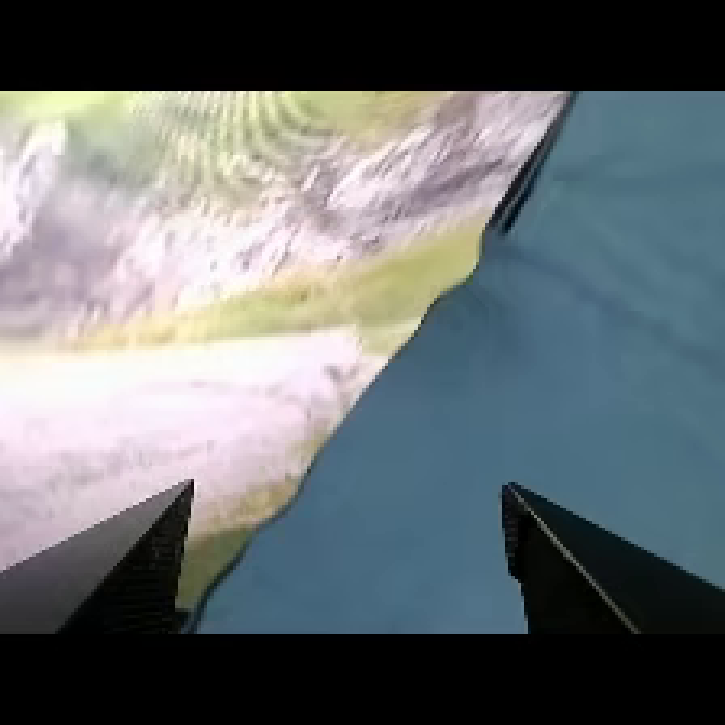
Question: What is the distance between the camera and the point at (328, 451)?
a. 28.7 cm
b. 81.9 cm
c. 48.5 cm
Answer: a

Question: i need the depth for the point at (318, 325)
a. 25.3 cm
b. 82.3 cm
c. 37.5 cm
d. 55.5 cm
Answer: a

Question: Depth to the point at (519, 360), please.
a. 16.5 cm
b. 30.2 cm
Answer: b

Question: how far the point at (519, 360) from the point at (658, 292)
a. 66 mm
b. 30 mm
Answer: a

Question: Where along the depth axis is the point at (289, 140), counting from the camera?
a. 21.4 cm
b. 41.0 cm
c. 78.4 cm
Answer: a

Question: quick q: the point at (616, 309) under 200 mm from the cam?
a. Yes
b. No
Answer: b

